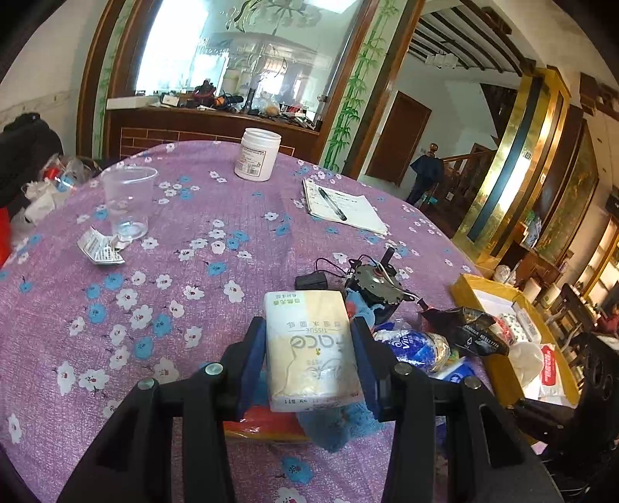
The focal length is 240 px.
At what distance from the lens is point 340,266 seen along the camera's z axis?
1.056 ft

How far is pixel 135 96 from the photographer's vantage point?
836 millimetres

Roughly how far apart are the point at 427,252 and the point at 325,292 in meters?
0.43

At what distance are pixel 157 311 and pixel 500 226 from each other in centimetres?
235.9

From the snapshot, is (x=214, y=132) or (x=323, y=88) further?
(x=323, y=88)

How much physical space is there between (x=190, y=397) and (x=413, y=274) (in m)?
0.38

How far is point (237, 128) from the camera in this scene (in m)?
1.00

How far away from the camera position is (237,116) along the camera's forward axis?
0.97 metres

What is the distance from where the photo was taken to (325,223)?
0.42m

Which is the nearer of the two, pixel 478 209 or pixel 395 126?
pixel 478 209

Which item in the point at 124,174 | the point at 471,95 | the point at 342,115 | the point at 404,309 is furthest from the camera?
the point at 471,95

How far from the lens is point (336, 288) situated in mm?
277

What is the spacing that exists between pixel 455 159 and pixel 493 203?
1414 mm

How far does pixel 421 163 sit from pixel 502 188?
1.36m

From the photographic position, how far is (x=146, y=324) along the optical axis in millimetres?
160

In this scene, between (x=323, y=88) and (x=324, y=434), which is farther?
(x=323, y=88)

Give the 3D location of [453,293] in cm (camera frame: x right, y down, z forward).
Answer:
(25.4, 7.2, 36.1)

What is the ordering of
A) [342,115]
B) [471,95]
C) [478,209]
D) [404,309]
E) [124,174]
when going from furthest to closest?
[471,95] > [478,209] > [342,115] > [404,309] > [124,174]

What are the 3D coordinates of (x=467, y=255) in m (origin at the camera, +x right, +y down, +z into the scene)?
(1.517, 0.029, 1.926)

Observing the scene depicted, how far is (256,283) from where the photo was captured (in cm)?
24.7

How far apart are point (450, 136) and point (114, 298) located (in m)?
5.96

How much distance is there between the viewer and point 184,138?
949 millimetres

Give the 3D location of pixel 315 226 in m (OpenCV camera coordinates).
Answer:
(0.010, -0.043, 0.404)
